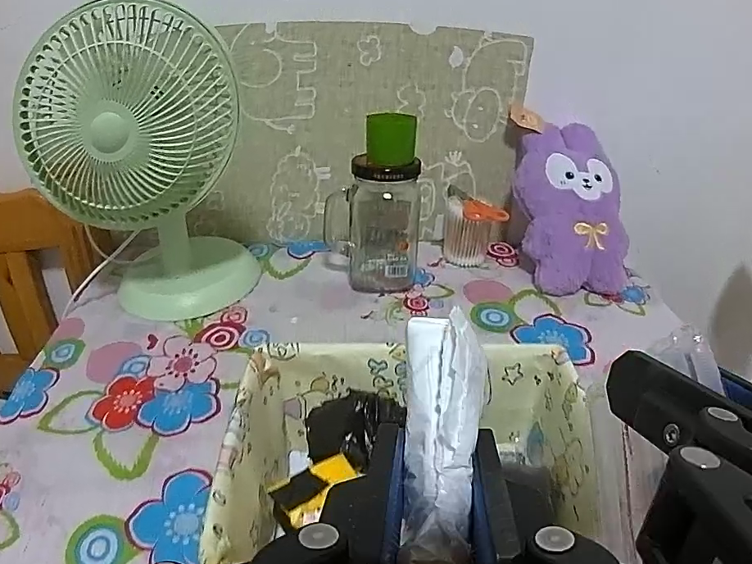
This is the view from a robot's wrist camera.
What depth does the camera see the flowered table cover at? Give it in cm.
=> 29.4
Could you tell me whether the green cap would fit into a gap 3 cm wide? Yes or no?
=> No
